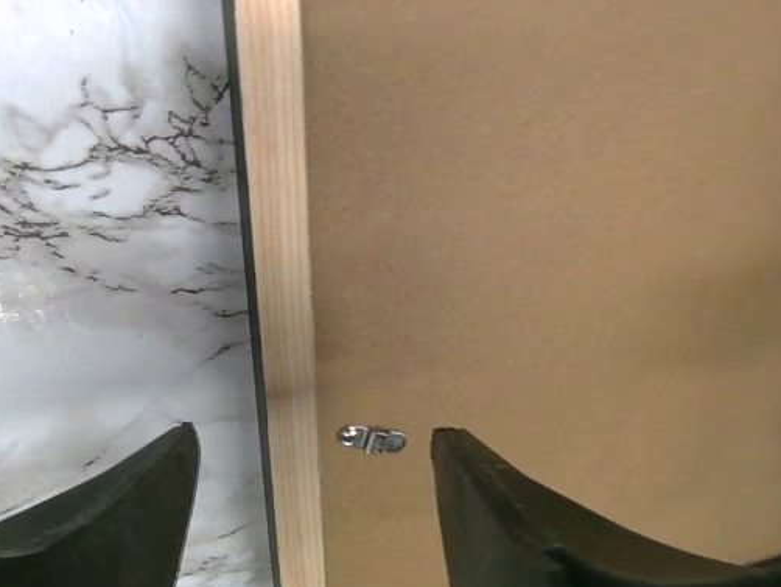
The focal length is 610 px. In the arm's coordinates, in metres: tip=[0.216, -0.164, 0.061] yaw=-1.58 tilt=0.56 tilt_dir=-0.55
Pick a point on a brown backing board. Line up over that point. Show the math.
Brown backing board: at (576, 187)
Where the gripper would land: (292, 394)
Gap right in the image ≈ 0.095 m
Gap up in the image ≈ 0.054 m
Image right, in the arm's axes = (cos(yaw), sin(yaw)) = (cos(-1.58), sin(-1.58)) = (-0.009, -1.000)
Image up, in the arm's axes = (-sin(yaw), cos(yaw)) = (1.000, -0.009)
Move = gap right × image right + gap up × image up = 0.095 × (-0.009, -1.000) + 0.054 × (1.000, -0.009) = (0.053, -0.095) m
Target = tip + move = (0.216, -0.164) + (0.053, -0.095) = (0.269, -0.259) m
Distance to move = √(0.053² + (-0.095)²) = 0.109 m
Lined up already (within 0.02 m)? 0.109 ≥ 0.02, so no
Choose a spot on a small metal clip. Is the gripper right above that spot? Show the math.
Small metal clip: at (353, 436)
Where the gripper would land: (292, 394)
Gap right in the image ≈ 0.022 m
Gap up in the image ≈ -0.024 m
Image right, in the arm's axes = (cos(yaw), sin(yaw)) = (cos(-1.58), sin(-1.58)) = (-0.009, -1.000)
Image up, in the arm's axes = (-sin(yaw), cos(yaw)) = (1.000, -0.009)
Move = gap right × image right + gap up × image up = 0.022 × (-0.009, -1.000) + (-0.024) × (1.000, -0.009) = (-0.024, -0.022) m
Target = tip + move = (0.216, -0.164) + (-0.024, -0.022) = (0.192, -0.186) m
Distance to move = √((-0.024)² + (-0.022)²) = 0.033 m
Lined up (within 0.02 m)? 0.033 ≥ 0.02, so no
